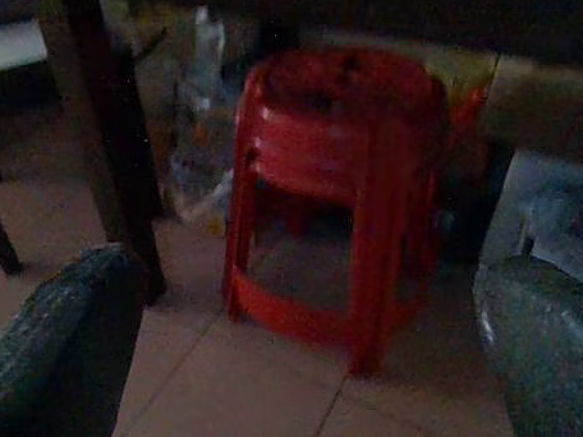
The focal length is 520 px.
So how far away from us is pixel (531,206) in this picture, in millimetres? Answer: 857 millimetres
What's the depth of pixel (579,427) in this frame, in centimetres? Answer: 7.2 centimetres
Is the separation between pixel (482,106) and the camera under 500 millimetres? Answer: no
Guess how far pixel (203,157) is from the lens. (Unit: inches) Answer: 41.6 inches
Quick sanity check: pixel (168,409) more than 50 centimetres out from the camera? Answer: yes
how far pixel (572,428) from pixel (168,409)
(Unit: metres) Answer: 0.861 metres
